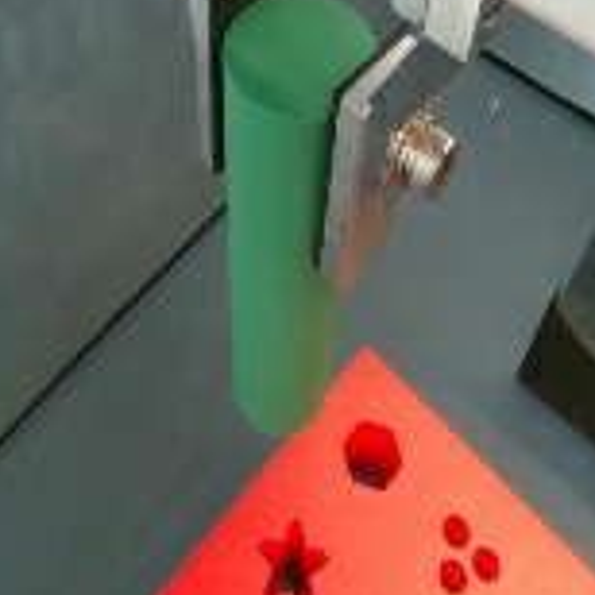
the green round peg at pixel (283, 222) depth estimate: 137 millimetres
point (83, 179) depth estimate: 440 millimetres
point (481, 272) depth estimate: 493 millimetres
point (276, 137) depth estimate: 123 millimetres
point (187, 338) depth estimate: 456 millimetres
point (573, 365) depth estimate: 408 millimetres
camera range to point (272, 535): 340 millimetres
